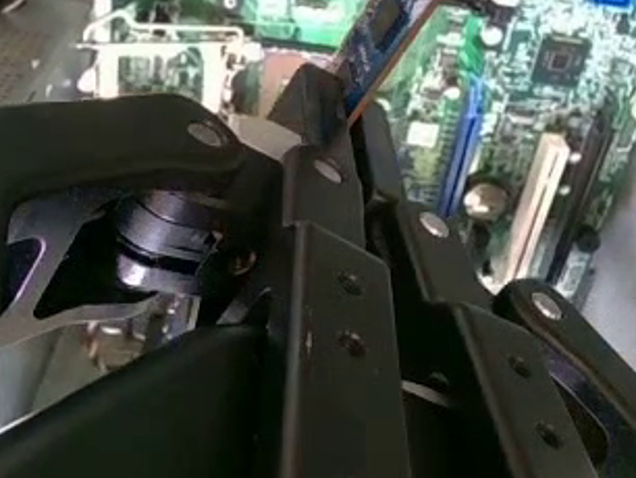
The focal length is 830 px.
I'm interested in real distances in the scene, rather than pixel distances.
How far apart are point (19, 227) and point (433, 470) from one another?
0.161 ft

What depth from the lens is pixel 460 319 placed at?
0.10 metres

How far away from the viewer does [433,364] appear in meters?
0.10

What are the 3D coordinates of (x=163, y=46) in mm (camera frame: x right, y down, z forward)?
(-64, -79, 330)

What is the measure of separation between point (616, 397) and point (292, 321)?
0.05m

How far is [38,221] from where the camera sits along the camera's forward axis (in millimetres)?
89

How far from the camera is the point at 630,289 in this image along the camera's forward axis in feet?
1.27

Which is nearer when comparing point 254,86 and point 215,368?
point 215,368

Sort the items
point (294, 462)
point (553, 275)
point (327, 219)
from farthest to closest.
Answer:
point (553, 275) > point (327, 219) > point (294, 462)

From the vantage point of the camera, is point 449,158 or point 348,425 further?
point 449,158

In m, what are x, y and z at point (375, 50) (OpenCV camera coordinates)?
(0.011, -0.035, 0.151)

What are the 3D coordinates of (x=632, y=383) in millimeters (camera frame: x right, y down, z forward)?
(41, 19, 111)

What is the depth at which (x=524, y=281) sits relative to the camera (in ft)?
0.40

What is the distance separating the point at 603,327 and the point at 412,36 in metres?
0.31

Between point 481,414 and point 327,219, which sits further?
point 327,219

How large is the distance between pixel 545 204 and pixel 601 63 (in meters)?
0.07

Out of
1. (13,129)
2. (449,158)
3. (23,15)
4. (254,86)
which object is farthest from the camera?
(449,158)

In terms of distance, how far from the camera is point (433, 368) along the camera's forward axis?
99 millimetres

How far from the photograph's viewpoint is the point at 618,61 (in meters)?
0.36

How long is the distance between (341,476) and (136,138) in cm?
5.4

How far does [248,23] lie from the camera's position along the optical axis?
345 millimetres

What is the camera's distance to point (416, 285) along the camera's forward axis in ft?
0.36

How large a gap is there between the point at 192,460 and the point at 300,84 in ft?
0.31
